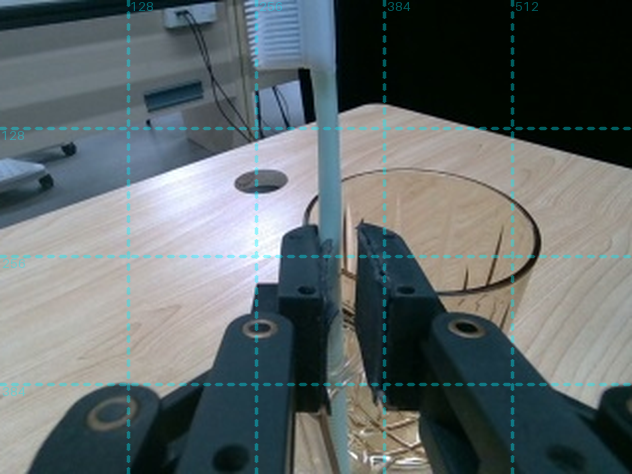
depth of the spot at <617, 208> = 33.9 centimetres.
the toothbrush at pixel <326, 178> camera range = 9.6 centimetres.
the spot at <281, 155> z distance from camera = 44.9 centimetres.
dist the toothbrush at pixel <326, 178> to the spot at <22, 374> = 22.0 centimetres.
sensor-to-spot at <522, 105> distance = 95.3 centimetres.
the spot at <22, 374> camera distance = 22.1 centimetres.
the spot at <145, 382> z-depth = 21.5 centimetres.
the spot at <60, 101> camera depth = 126.4 centimetres.
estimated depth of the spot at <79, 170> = 192.4 centimetres.
